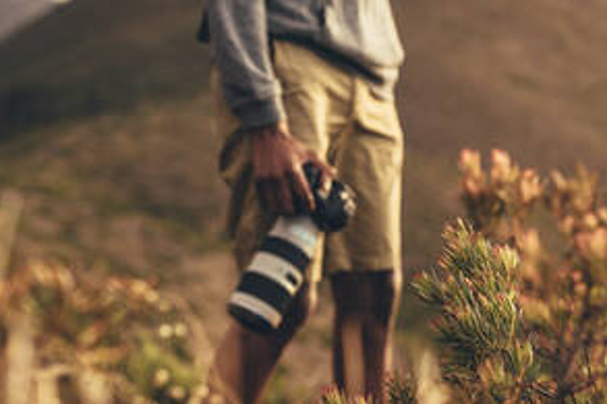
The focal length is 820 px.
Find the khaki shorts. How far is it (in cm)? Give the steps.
Pixel: (340, 143)
Edges: (291, 44), (357, 270)
Size in the image = sqrt((357 - 291)^2 + (270 - 44)^2) = 235 px
Actual size: about 43.7 cm
Distance = focal length * actual size / size in the image = 820 * 43.7 / 235 = 152.5 cm
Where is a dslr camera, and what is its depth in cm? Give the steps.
Pixel: (288, 255)
Edges: (243, 324), (338, 181)
Size in the image = sqrt((338 - 243)^2 + (324 - 181)^2) = 172 px
Actual size: about 27.2 cm
Distance = focal length * actual size / size in the image = 820 * 27.2 / 172 = 129.7 cm
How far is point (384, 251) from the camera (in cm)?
155.6
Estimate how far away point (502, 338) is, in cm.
94.1
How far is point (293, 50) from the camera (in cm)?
144.4
